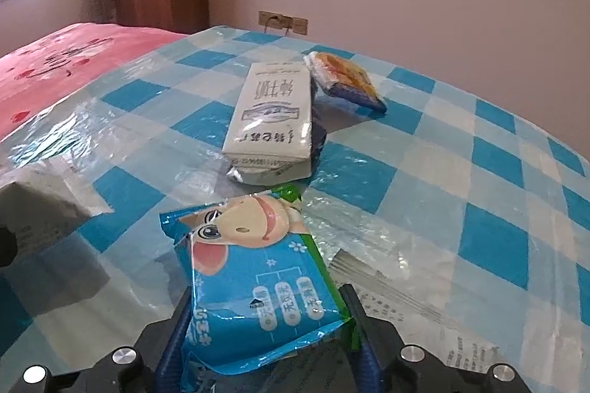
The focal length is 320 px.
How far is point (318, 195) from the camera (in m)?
0.20
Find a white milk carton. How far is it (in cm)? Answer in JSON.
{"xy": [269, 135], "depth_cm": 19.4}
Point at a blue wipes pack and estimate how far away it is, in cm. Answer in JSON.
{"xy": [266, 297], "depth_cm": 9.8}
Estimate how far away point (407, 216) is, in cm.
18.7
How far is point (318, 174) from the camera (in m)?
0.21
